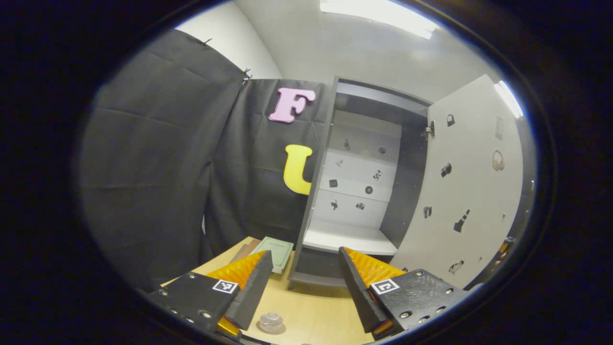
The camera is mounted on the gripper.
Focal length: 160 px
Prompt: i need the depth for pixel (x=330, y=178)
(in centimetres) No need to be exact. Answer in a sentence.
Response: Pixel (x=330, y=178) has a depth from the camera of 73 cm.

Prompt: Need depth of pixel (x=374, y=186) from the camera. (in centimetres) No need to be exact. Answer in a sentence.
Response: Pixel (x=374, y=186) lies at roughly 70 cm from the camera.

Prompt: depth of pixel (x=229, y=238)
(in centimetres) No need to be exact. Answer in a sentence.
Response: The distance between the lens and pixel (x=229, y=238) is 93 cm.

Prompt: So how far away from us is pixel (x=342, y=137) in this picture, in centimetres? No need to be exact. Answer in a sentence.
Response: Measured from the camera, pixel (x=342, y=137) is 72 cm away.

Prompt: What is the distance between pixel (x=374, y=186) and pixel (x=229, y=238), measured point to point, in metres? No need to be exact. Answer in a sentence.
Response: As the crow flies, pixel (x=374, y=186) to pixel (x=229, y=238) is 1.03 m.

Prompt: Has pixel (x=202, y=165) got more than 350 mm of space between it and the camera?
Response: Yes.

